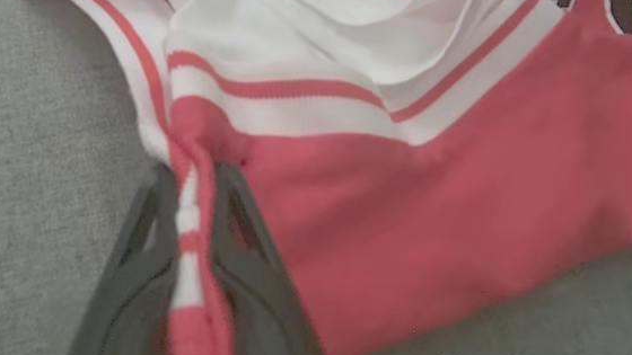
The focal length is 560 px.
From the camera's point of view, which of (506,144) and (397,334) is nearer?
(397,334)

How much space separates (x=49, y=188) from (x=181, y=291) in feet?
0.262

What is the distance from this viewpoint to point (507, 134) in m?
0.174

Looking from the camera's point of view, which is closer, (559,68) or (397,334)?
(397,334)

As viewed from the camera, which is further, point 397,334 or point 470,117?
point 470,117

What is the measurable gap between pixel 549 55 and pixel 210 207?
5.79 inches

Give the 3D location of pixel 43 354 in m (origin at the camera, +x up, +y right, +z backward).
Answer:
(-0.041, -0.061, -0.122)

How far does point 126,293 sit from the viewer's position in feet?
0.234

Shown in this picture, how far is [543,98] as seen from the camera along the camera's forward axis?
0.604 feet

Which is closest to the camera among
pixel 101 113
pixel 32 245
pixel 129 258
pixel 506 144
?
pixel 129 258

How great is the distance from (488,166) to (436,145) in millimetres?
15

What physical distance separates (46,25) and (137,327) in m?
0.131

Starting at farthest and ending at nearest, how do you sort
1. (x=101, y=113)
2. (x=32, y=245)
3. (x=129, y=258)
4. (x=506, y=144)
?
(x=506, y=144)
(x=101, y=113)
(x=32, y=245)
(x=129, y=258)

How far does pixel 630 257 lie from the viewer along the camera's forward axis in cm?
18.7

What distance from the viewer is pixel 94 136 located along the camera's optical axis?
14.8 centimetres

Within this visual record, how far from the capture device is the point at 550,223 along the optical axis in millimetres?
163

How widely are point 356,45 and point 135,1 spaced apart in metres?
0.068

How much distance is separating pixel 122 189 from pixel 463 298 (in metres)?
0.089

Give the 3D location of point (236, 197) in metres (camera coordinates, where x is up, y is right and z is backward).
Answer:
(-0.003, -0.013, -0.091)

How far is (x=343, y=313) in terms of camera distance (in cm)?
13.3

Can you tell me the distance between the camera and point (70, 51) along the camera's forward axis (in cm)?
15.8

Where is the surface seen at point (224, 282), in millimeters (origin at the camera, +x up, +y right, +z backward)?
(-14, -13, -77)

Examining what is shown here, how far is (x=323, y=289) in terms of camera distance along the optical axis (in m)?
0.133
